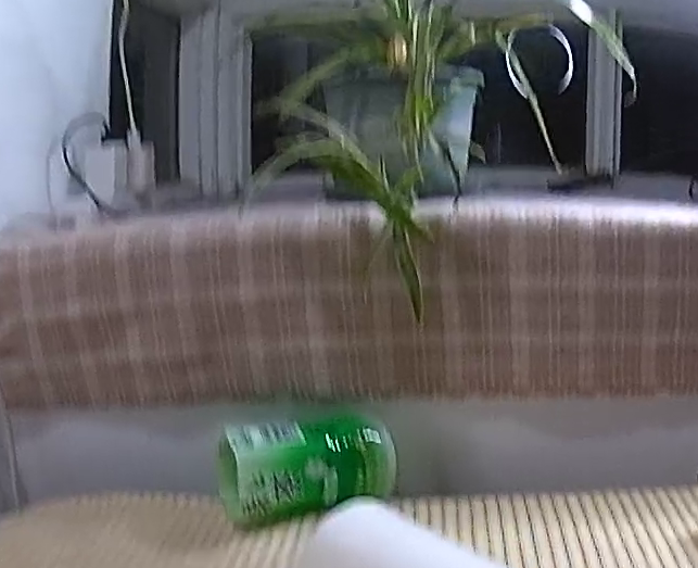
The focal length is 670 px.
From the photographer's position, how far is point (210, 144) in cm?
118.9

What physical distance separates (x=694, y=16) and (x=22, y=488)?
1272mm

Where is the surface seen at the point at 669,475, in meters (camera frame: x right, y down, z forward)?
(0.248, 0.146, 0.464)

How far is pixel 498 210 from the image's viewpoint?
18.25 inches

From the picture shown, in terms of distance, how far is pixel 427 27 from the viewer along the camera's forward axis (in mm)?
571

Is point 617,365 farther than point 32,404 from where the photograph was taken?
No

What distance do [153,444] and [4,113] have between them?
1.135 feet

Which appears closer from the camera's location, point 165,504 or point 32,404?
point 165,504

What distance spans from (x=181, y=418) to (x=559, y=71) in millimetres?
970

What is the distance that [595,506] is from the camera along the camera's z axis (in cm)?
41.1

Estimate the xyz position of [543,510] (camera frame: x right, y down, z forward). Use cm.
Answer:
(12.7, 15.0, 41.2)

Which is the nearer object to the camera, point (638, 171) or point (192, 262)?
point (192, 262)

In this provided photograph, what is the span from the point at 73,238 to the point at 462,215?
0.302m

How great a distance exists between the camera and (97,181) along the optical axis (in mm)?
684

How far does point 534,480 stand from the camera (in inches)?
18.91

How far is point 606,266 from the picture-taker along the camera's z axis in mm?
444

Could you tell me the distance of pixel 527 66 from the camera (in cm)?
117.4
